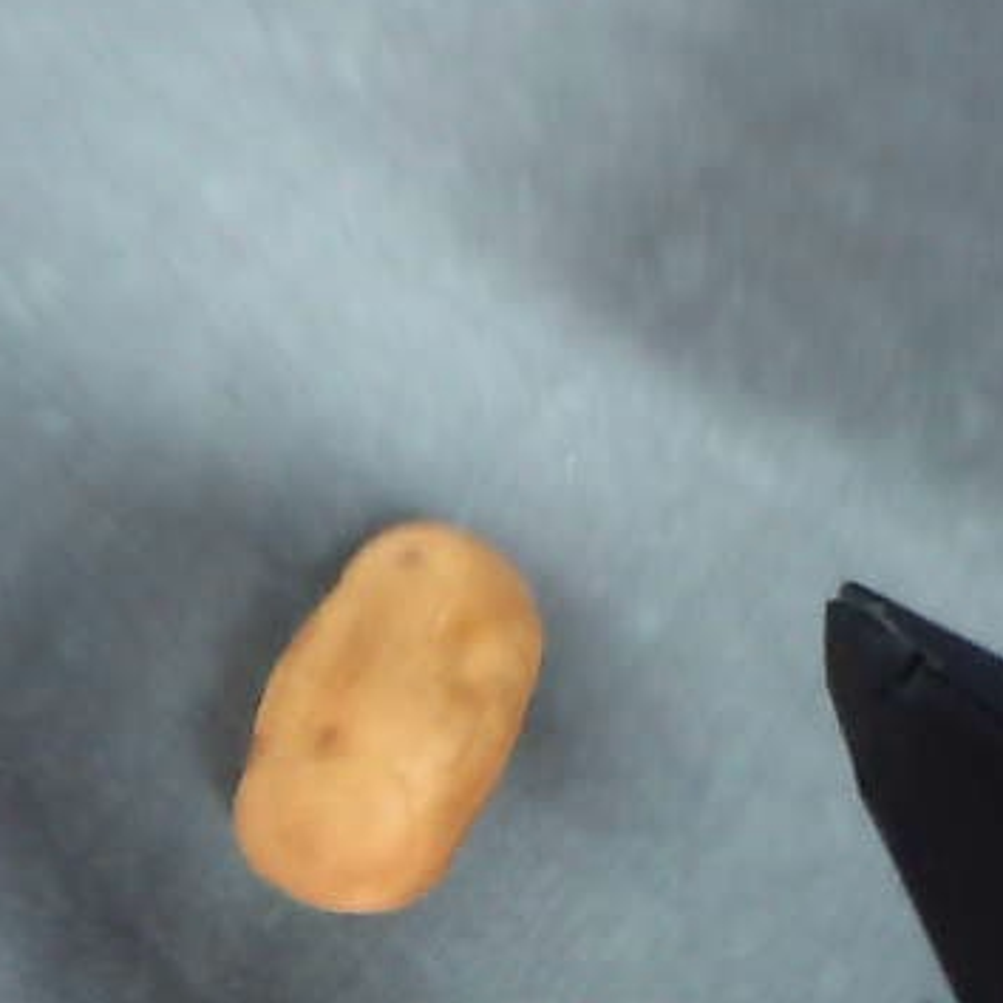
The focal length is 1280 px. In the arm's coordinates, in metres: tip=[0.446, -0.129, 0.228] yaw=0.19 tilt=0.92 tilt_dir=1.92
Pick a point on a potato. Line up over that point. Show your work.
Potato: at (392, 709)
Going straight down, the gripper lands at: (592, 928)
Error right in the picture: about -0.036 m
Error up in the picture: about 0.039 m
Picture right, in the arm's axes = (cos(yaw), sin(yaw)) = (cos(0.19), sin(0.19)) = (0.982, 0.189)
Picture up, in the arm's axes = (-sin(yaw), cos(yaw)) = (-0.189, 0.982)
Move = error right * picture right + error up * picture up = -0.036 * (0.982, 0.189) + 0.039 * (-0.189, 0.982) = (-0.043, 0.031) m
Goal = tip + move = (0.446, -0.129) + (-0.043, 0.031) = (0.403, -0.098) m
Length of the move = sqrt((-0.043)^2 + 0.031^2) = 0.053 m
Lined up already (within 0.02 m)? 0.053 >= 0.02, so no
